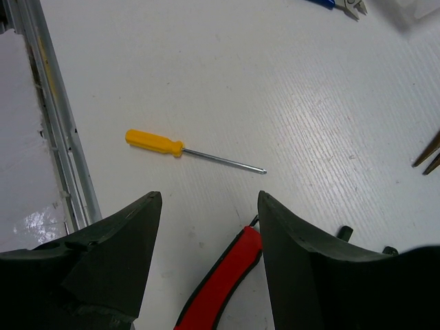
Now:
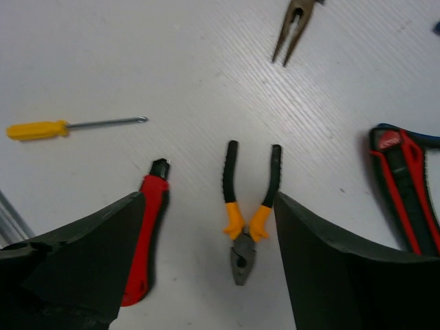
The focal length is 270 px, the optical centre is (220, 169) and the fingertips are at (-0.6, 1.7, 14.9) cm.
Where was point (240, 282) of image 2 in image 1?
out of view
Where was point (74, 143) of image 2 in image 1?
[183, 166]
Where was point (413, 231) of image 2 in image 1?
out of view
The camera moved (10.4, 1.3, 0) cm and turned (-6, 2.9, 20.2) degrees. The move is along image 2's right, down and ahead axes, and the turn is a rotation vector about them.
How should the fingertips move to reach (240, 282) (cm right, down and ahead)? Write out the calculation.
In image 1: out of view, so can't triangulate
Depth by eye: about 26.9 cm
Right of the camera = (x - centre x) * depth / focal length = (240 - 220) * 26.9 / 270 = 2.0 cm
Down from the camera = (y - centre y) * depth / focal length = (282 - 169) * 26.9 / 270 = 11.3 cm
Offset = (right, down, depth) - fingertips = (2.0, 11.3, 26.9) - (-0.6, 1.7, 14.9) = (2.6, 9.6, 12.0) cm
Between the fingers? no
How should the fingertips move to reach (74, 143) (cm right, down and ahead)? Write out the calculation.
In image 1: (183, 166)
Lens distortion: small
With the camera's turn undone = (183, 166) rotated by (6, -2.9, -20.2) degrees = (165, 154)
Shift in x = 165 - 74 = 91 px
Pixels from centre = 165 - 220 = -55 px
Depth = (focal length * move right - pixels from centre * move ahead) / shift = (270 * 10.4 - (-55) * 0) / 91 = (2808 - 0) / 91 = 2808 / 91 = 30.9 cm
Right of the camera = (x - centre x) * depth / focal length = (74 - 220) * 30.9 / 270 = -16.7 cm
Down from the camera = (y - centre y) * depth / focal length = (143 - 169) * 30.9 / 270 = -3.0 cm
Offset = (right, down, depth) - fingertips = (-16.7, -3.0, 30.9) - (-0.6, 1.7, 14.9) = (-16.1, -4.7, 16.0) cm
Between the fingers? no
